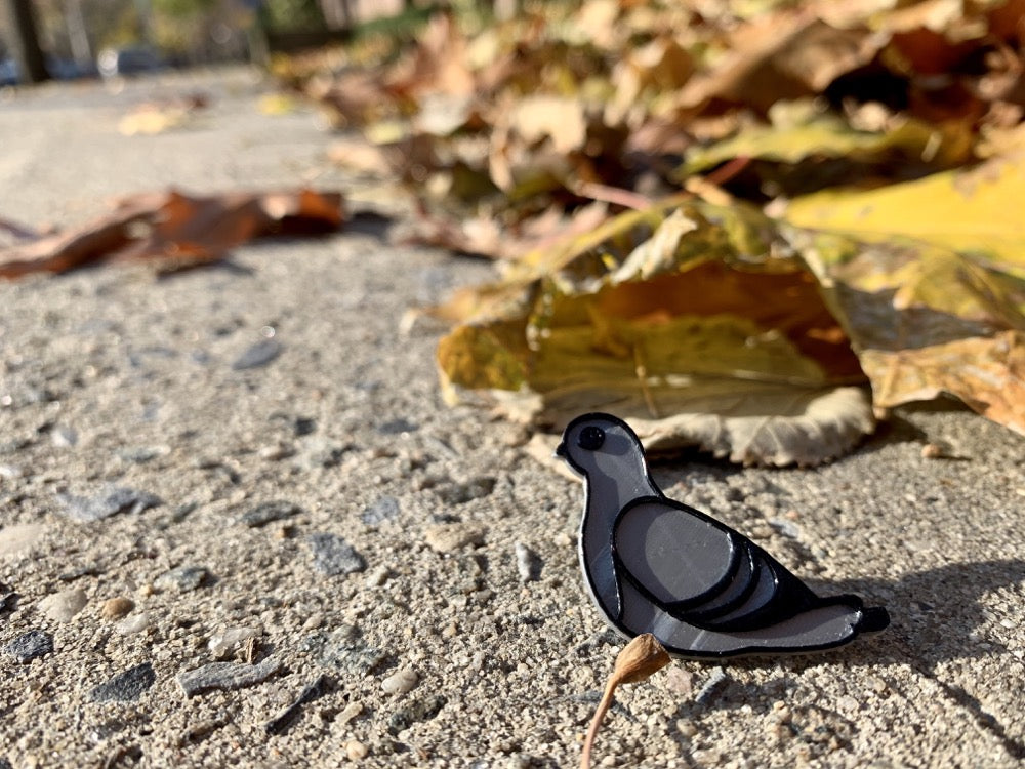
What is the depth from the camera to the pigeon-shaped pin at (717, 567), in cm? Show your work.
Edges: (577, 417), (876, 633)
Actual span parallel to the image plane ≈ 4.7 cm
Span in the image = √((876 - 577)² + (633 - 417)²) = 369 px
Focal length ≈ 960 px
Distance from the camera = focal length · actual span / span in the image = 960 · 4.7 / 369 = 12.2 cm
